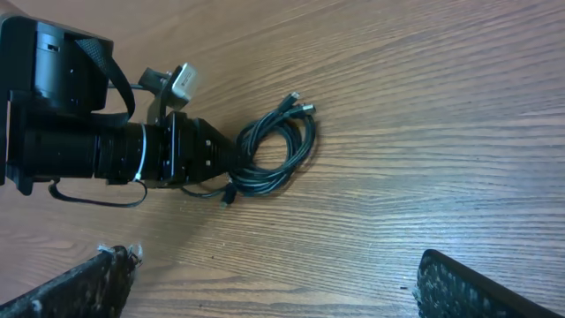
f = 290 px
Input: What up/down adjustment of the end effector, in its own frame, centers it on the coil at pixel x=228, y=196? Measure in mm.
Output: down 119 mm
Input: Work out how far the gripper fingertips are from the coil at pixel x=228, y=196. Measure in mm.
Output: 266 mm
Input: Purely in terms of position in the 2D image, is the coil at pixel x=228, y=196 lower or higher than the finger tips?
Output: higher
